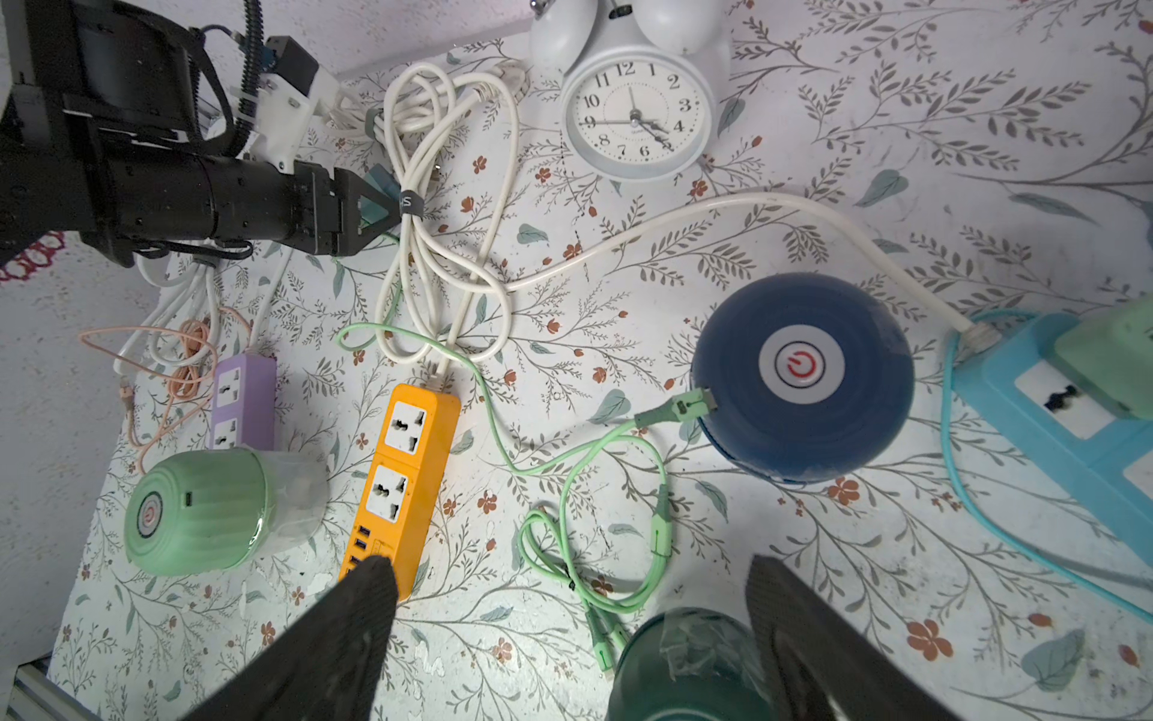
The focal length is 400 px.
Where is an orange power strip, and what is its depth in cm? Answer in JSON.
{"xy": [402, 486], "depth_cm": 32.2}
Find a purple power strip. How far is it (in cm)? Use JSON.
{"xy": [246, 374], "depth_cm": 41.4}
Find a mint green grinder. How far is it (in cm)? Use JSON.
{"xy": [218, 506], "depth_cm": 29.5}
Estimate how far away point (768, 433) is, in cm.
16.1
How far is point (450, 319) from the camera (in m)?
0.37
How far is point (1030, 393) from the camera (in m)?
0.20
